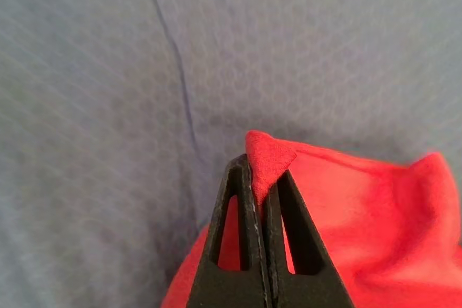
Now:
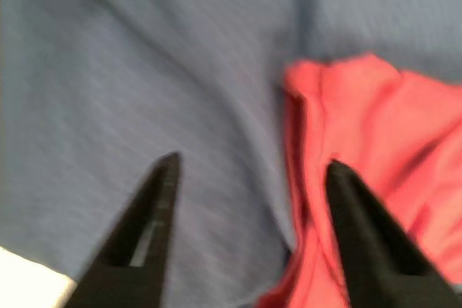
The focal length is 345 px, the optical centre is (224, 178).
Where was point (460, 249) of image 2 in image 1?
out of view
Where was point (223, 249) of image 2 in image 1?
out of view
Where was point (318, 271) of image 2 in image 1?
out of view
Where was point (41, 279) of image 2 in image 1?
out of view
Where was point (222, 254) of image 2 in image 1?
out of view
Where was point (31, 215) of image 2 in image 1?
out of view
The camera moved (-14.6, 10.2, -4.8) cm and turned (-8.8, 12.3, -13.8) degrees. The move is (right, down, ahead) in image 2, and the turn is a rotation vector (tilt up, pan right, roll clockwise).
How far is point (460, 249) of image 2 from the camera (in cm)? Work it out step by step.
Same point in image 1: out of view, so can't triangulate
Estimated depth ≈ 28.4 cm
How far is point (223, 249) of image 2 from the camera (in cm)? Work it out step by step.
Same point in image 1: out of view, so can't triangulate
Estimated depth ≈ 20.4 cm
